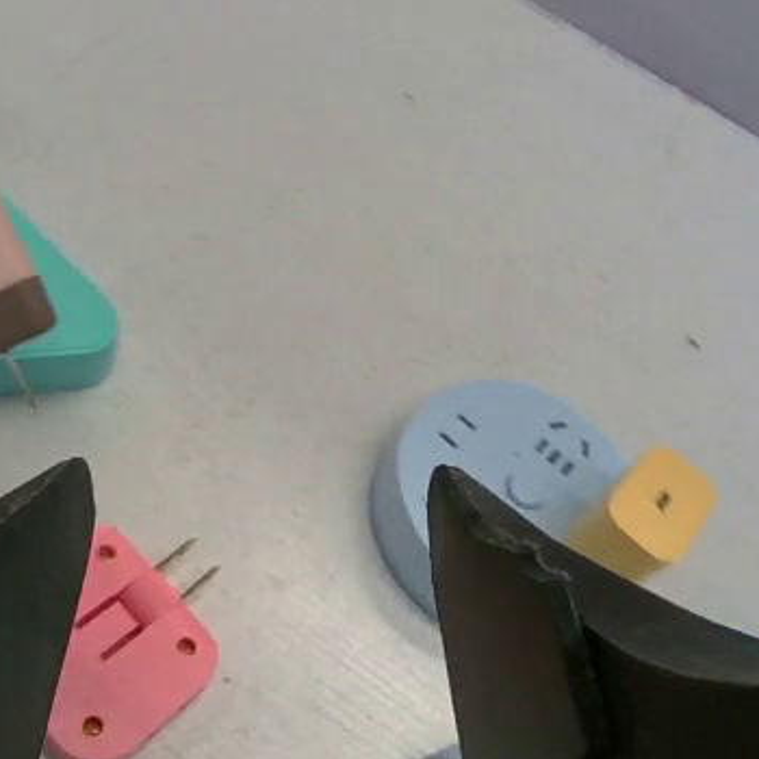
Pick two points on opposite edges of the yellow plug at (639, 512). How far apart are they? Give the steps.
True span ≈ 2.8 cm
Edges: (614, 487), (682, 555)
Span in pixels = √((682 - 614)² + (555 - 487)²) = 96 px
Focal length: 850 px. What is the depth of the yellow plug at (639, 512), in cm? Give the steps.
Depth = focal length × true span / span in pixels = 850 × 2.8 / 96 = 24.8 cm
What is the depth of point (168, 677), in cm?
25.5
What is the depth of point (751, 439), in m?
0.402
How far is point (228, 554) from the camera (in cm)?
30.0
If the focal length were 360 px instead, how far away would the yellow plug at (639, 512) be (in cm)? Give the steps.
Depth = focal length × true span / span in pixels = 360 × 2.8 / 96 = 10.5 cm
